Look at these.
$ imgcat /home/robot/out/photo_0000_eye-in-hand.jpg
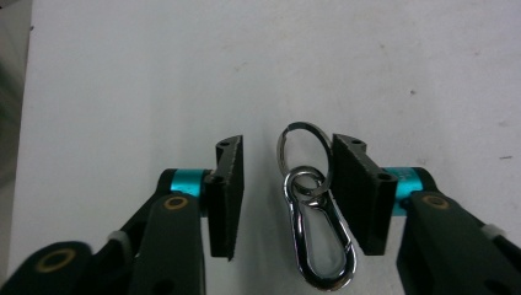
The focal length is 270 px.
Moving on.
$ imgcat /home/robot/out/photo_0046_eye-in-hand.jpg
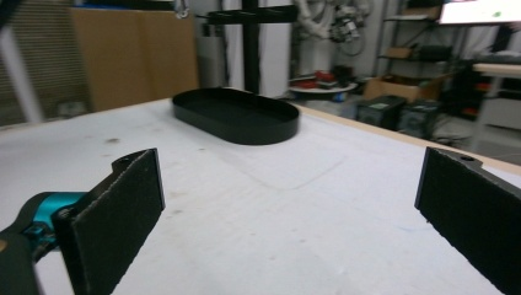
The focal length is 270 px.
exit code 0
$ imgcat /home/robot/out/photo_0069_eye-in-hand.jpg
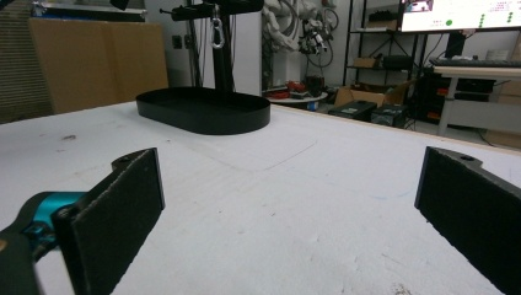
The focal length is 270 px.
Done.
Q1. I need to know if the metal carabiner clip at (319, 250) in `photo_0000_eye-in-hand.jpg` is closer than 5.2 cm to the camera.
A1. no

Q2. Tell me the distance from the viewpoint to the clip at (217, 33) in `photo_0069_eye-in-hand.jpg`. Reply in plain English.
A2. It's 48.9 cm away.

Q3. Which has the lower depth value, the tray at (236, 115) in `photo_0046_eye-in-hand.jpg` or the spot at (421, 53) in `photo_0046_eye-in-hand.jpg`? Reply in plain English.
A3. Looks like the tray at (236, 115) in `photo_0046_eye-in-hand.jpg`.

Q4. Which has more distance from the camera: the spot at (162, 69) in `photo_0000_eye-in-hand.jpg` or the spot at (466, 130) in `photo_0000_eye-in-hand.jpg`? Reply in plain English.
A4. The spot at (162, 69) in `photo_0000_eye-in-hand.jpg` is the farther one.

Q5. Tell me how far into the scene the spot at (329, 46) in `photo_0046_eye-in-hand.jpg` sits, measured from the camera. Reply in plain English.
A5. 333.0 cm from the camera.

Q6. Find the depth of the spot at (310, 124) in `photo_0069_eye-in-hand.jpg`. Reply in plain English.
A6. The spot at (310, 124) in `photo_0069_eye-in-hand.jpg` sits about 43.5 cm away.

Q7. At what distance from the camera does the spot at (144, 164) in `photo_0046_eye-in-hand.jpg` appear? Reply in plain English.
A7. Around 8.1 cm.

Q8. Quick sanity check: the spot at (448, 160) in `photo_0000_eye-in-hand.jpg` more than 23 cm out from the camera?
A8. no

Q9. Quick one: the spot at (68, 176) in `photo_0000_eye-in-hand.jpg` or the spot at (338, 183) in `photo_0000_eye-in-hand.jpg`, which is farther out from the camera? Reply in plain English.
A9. the spot at (68, 176) in `photo_0000_eye-in-hand.jpg`

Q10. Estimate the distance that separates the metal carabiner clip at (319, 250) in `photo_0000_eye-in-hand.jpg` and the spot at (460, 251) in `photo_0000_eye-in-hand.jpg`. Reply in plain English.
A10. ~6.3 cm

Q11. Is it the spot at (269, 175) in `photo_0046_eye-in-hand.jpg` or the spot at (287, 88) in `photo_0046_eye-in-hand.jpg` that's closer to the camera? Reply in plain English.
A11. The spot at (269, 175) in `photo_0046_eye-in-hand.jpg` is nearer the lens.

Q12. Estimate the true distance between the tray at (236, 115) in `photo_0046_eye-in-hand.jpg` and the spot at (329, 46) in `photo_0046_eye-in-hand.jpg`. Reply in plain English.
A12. I get 316.5 cm.

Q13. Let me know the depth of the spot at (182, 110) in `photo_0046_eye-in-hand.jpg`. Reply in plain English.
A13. Close to 49.7 cm.

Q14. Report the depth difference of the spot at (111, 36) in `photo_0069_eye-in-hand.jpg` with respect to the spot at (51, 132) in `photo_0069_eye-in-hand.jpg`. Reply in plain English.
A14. About 127.3 cm.

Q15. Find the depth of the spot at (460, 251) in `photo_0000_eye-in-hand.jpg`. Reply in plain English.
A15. I'd estimate 4.9 cm.

